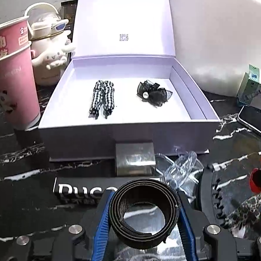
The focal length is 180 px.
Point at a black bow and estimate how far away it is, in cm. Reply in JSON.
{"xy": [154, 93], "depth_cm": 30.5}
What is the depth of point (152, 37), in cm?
34.1
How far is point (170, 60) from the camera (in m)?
0.356
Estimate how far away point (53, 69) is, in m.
0.312
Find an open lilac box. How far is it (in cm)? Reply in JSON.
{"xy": [127, 137], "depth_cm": 20.9}
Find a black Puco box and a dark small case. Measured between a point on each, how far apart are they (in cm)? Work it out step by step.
Black Puco box: pixel (79, 191), depth ≈ 16.9 cm
Dark small case: pixel (134, 156), depth ≈ 19.4 cm
Difference across the image ≈ 6.5 cm
Depth difference = 19.4 − 16.9 = 2.5 cm
Total distance = √(difference across the image² + depth difference²) = √(6.5² + 2.5²) = 7.0 cm
